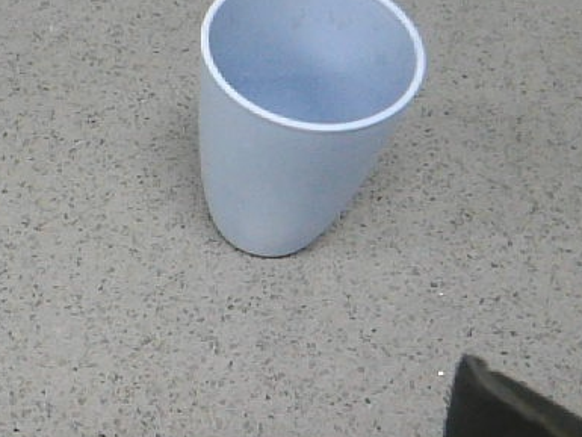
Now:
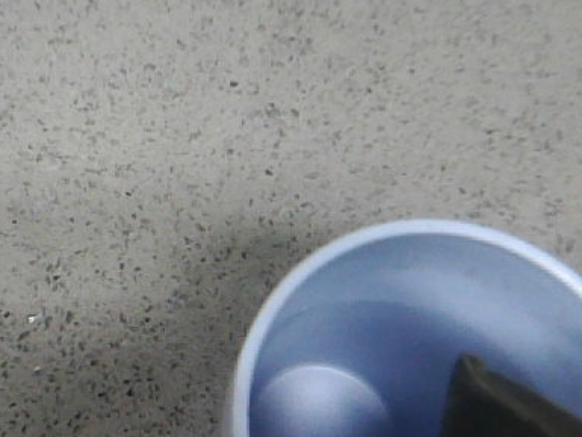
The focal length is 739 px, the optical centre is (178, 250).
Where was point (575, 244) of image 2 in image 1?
[435, 111]
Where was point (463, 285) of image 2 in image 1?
[330, 30]
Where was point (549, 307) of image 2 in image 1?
[370, 20]
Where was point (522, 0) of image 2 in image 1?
out of view
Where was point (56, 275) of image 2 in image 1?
[94, 120]
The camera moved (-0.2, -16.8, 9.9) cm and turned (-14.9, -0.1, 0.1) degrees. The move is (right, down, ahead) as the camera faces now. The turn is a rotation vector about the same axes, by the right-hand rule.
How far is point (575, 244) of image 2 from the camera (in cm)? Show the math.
In image 1: (435, 111)
Lens distortion: small
With the camera's turn undone = (435, 111) rotated by (14.9, 0.1, -0.1) degrees = (459, -104)
Parallax in y = -104 − 244 = -348 px
Pixels from centre = -104 − 250 = -354 px
Depth = (focal length × move down − pixels from centre × move ahead) ÷ parallax = (739 × (-16.8) − (-354) × 9.9) ÷ (-348) = (-12415.2 − (-3504.6)) ÷ (-348) = -8910.6 ÷ (-348) = 25.6 cm
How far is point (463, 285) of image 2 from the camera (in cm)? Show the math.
In image 1: (330, 30)
Lens distortion: small
With the camera's turn undone = (330, 30) rotated by (14.9, 0.1, -0.1) degrees = (350, -203)
Parallax in y = -203 − 285 = -488 px
Pixels from centre = -203 − 250 = -453 px
Depth = (focal length × move down − pixels from centre × move ahead) ÷ parallax = (739 × (-16.8) − (-453) × 9.9) ÷ (-488) = (-12415.2 − (-4484.7)) ÷ (-488) = -7930.5 ÷ (-488) = 16.3 cm
